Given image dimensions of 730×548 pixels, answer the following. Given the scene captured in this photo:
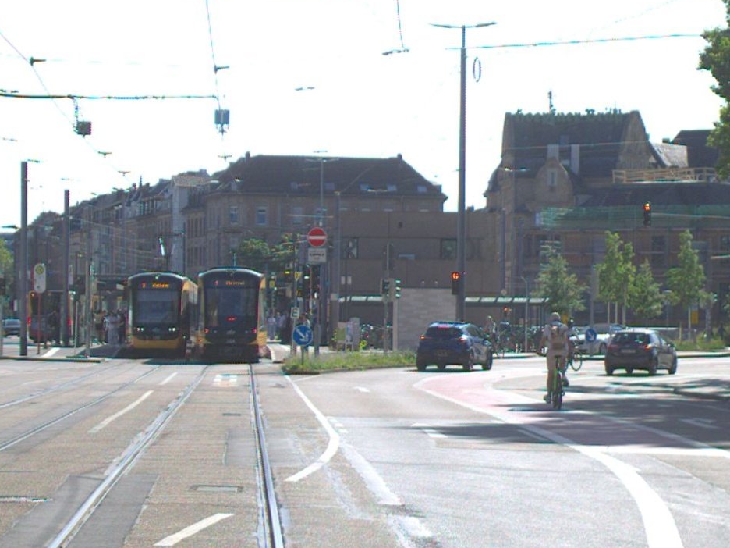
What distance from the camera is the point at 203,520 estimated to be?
1989cm

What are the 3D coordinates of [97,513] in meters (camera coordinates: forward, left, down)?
(20.71, 2.07, 1.84)

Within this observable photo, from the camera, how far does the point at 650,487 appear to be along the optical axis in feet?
86.8

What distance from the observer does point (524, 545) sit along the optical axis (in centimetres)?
1871

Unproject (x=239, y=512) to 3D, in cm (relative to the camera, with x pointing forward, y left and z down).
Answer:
(2085, 98, 185)

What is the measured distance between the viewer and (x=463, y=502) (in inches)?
888

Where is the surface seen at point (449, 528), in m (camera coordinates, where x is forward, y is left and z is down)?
(19.71, -0.63, 1.87)

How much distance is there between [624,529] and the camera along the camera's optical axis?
20758 millimetres

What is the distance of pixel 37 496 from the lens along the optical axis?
2227 cm

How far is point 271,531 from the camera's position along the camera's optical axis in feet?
62.3

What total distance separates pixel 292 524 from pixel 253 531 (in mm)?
1244

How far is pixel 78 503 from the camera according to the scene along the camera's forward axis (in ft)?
70.5

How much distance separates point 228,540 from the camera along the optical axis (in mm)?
18207
